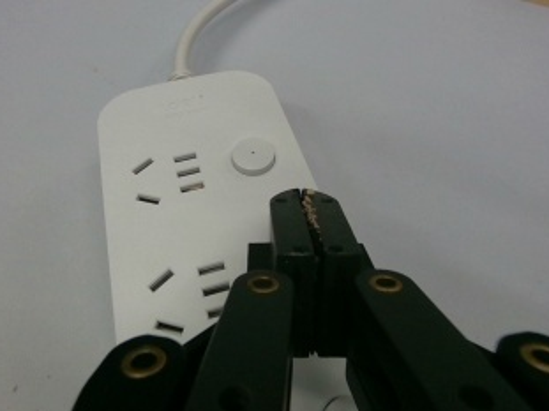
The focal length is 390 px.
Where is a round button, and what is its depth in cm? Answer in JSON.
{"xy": [253, 159], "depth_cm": 12.6}
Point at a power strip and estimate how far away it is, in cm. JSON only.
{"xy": [177, 203], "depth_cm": 11.9}
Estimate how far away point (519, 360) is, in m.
0.056
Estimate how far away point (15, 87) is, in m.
0.193
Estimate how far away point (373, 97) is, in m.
0.187
